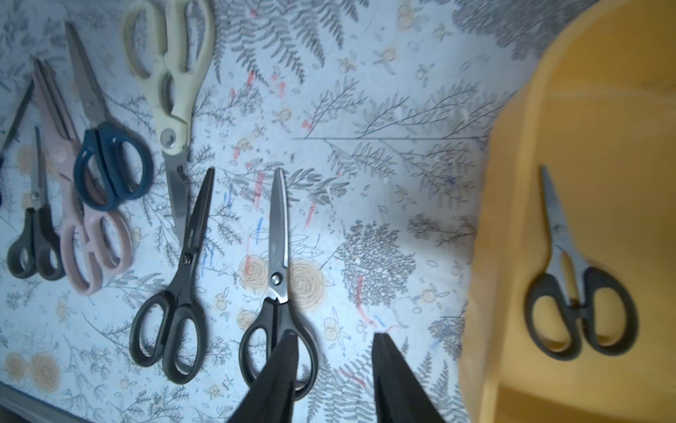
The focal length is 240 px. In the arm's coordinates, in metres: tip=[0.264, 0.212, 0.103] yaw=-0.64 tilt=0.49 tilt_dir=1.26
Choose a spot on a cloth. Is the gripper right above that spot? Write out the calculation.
Cloth: pixel (357, 93)
Going straight down, the gripper lands at: (355, 282)
Offset right in the image ≈ 0.001 m
Offset up in the image ≈ 0.133 m
Image right, in the arm's axes = (cos(yaw), sin(yaw)) = (cos(-0.64), sin(-0.64)) = (0.802, -0.597)
Image up, in the arm's axes = (-sin(yaw), cos(yaw)) = (0.597, 0.802)
Move = offset right · image right + offset up · image up = 0.001 · (0.802, -0.597) + 0.133 · (0.597, 0.802) = (0.080, 0.106) m
Goal = tip + move = (0.264, 0.212) + (0.080, 0.106) = (0.344, 0.318) m
Distance to move = √(0.080² + 0.106²) = 0.133 m
Lined up (within 0.02 m)? 0.133 ≥ 0.02, so no
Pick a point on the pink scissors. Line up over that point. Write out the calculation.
Pink scissors: pixel (62, 143)
Going straight down, the gripper lands at: (355, 282)
Offset right in the image ≈ -0.267 m
Offset up in the image ≈ 0.106 m
Image right, in the arm's axes = (cos(yaw), sin(yaw)) = (cos(-0.64), sin(-0.64)) = (0.802, -0.597)
Image up, in the arm's axes = (-sin(yaw), cos(yaw)) = (0.597, 0.802)
Move = offset right · image right + offset up · image up = -0.267 · (0.802, -0.597) + 0.106 · (0.597, 0.802) = (-0.151, 0.244) m
Goal = tip + move = (0.264, 0.212) + (-0.151, 0.244) = (0.113, 0.456) m
Distance to move = √((-0.151)² + 0.244²) = 0.287 m
Lined up before the move (within 0.02 m)? 0.287 ≥ 0.02, so no
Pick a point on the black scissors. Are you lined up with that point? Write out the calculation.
Black scissors: pixel (181, 309)
Going straight down, the gripper lands at: (355, 282)
Offset right in the image ≈ -0.145 m
Offset up in the image ≈ -0.027 m
Image right, in the arm's axes = (cos(yaw), sin(yaw)) = (cos(-0.64), sin(-0.64)) = (0.802, -0.597)
Image up, in the arm's axes = (-sin(yaw), cos(yaw)) = (0.597, 0.802)
Move = offset right · image right + offset up · image up = -0.145 · (0.802, -0.597) + (-0.027) · (0.597, 0.802) = (-0.132, 0.065) m
Goal = tip + move = (0.264, 0.212) + (-0.132, 0.065) = (0.132, 0.277) m
Distance to move = √((-0.132)² + 0.065²) = 0.147 m
Lined up (within 0.02 m)? 0.147 ≥ 0.02, so no
